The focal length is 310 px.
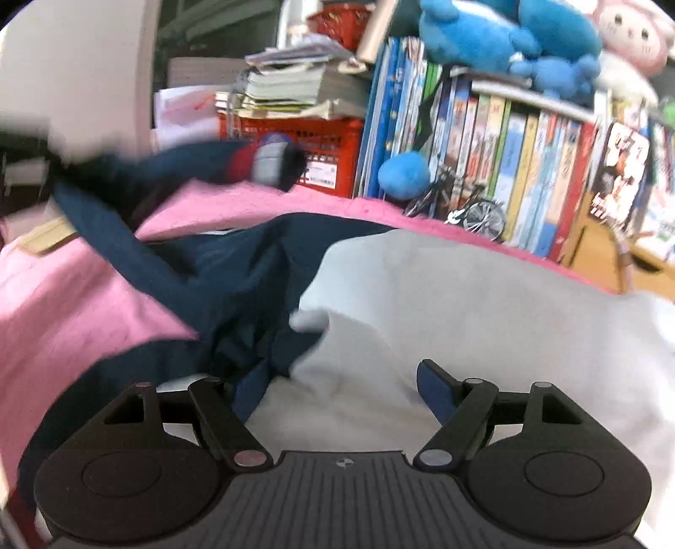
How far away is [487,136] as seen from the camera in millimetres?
405

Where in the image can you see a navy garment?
(236, 270)

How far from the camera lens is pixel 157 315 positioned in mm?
217

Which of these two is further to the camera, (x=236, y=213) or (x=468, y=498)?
(x=236, y=213)

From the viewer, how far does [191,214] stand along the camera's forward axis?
1.324 feet

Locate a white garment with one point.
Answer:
(484,304)

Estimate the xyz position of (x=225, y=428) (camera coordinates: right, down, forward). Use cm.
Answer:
(-2.8, 3.2, 6.6)

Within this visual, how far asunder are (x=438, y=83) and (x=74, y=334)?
1.781 feet

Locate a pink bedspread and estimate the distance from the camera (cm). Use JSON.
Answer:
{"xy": [85, 304], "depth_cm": 21.2}

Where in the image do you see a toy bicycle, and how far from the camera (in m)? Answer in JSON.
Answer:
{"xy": [468, 210], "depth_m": 0.442}

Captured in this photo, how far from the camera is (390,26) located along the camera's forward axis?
361mm

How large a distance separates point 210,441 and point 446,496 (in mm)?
52

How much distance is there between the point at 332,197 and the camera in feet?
1.677

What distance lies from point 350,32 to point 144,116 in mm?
425

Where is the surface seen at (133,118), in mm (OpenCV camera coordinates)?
(-414, -341, 448)

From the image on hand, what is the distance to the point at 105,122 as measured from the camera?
0.400 m

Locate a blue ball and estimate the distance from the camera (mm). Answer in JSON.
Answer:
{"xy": [402, 175], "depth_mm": 426}

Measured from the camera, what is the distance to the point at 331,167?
0.513 meters

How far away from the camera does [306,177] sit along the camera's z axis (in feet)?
1.799

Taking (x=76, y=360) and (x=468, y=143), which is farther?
(x=468, y=143)

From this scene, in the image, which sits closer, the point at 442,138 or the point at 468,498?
the point at 468,498

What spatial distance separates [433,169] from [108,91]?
61.1 centimetres

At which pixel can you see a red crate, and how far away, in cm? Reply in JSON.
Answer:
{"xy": [291, 131], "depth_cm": 52.7}
